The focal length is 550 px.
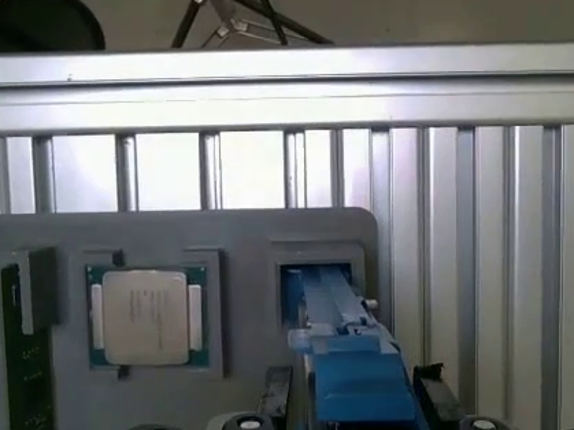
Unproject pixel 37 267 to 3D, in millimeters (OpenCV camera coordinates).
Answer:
(-106, 23, 235)

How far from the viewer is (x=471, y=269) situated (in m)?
0.251

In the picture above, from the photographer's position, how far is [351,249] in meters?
0.231

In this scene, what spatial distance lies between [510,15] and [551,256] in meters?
0.920

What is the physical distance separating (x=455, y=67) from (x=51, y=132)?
0.189 metres

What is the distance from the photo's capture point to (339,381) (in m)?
0.121

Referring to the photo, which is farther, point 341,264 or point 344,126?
point 344,126

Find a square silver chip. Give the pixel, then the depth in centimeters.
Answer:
(147,314), 23.7 centimeters

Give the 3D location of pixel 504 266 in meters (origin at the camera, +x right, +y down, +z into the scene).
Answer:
(0.102, 0.024, 0.251)

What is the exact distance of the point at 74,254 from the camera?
0.802ft

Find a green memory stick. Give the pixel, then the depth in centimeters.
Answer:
(25, 392), 23.6 centimeters

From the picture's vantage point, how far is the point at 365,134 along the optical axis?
0.252m

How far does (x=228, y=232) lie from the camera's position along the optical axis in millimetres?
243

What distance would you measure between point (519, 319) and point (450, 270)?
41 mm

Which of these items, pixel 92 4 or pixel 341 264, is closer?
pixel 341 264

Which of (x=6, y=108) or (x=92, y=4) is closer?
(x=6, y=108)

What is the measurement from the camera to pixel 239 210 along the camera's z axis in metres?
0.244

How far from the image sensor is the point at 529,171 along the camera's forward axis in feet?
0.818

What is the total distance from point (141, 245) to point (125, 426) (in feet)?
0.276
